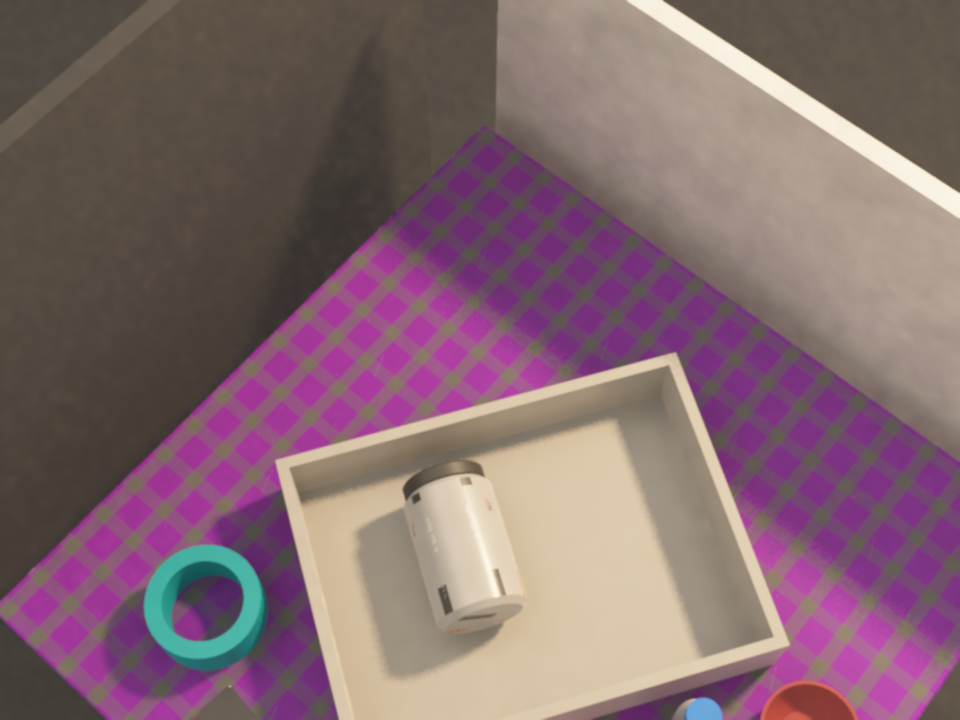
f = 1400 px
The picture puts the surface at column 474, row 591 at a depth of 1.25 m.
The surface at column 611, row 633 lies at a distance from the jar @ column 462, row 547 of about 0.17 m.
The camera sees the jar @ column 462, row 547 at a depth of 1.27 m.
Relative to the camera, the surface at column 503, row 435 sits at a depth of 1.41 m.
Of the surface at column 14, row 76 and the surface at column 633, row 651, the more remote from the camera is the surface at column 14, row 76.
